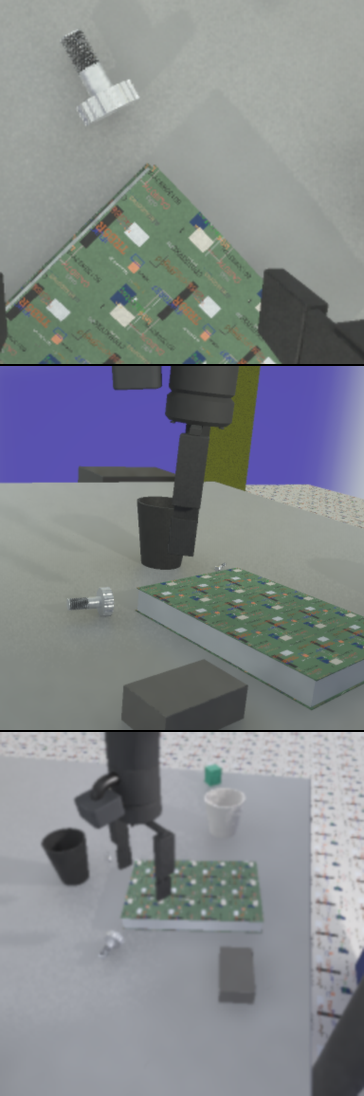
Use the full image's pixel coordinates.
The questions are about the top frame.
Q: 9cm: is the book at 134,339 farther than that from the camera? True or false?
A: True
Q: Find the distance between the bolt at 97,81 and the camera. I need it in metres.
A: 0.189
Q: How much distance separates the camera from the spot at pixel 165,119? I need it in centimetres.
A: 21.7
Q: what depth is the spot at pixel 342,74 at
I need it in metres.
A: 0.236
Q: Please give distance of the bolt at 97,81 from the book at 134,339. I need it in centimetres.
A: 12.1
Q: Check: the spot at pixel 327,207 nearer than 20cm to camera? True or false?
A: False
